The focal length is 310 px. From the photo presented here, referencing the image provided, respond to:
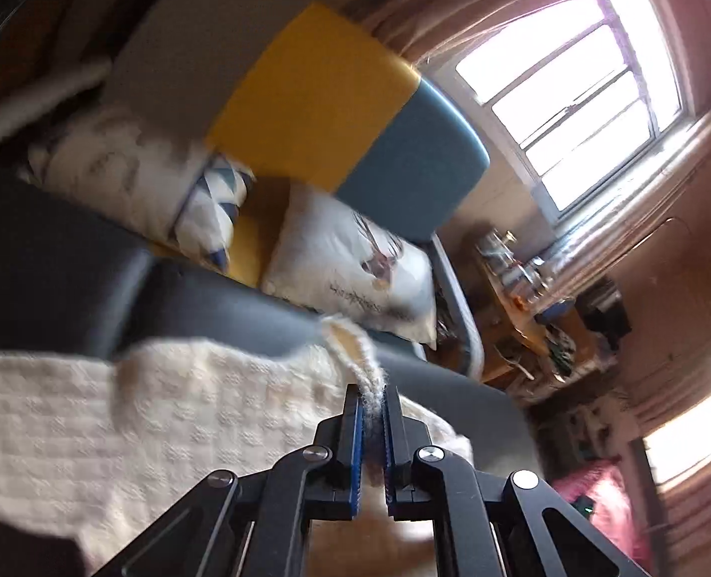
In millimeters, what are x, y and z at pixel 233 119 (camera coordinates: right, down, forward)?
(-304, -422, 638)

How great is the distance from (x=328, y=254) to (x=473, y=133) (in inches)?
24.91

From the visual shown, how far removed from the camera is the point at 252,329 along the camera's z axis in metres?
0.323

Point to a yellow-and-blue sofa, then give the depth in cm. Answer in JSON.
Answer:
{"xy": [330, 111], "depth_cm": 68.5}

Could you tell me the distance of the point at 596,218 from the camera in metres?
1.221

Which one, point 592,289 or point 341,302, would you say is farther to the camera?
point 592,289

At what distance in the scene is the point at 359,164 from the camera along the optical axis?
792mm

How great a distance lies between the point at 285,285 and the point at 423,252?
0.488 metres

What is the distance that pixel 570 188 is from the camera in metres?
1.293

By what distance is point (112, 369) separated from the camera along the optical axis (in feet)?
0.600

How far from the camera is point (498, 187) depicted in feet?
3.988

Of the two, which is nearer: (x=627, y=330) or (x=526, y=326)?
(x=526, y=326)

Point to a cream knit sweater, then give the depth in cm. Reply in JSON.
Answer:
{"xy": [119, 424], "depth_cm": 16.2}

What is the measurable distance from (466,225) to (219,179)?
1.097 m

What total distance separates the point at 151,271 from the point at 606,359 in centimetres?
259.1

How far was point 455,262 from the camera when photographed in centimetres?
143.3

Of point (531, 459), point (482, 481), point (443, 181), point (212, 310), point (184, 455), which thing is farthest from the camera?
point (443, 181)

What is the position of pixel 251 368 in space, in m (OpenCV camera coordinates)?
(-0.098, 0.074, 0.270)

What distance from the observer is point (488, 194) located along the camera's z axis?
4.051 ft
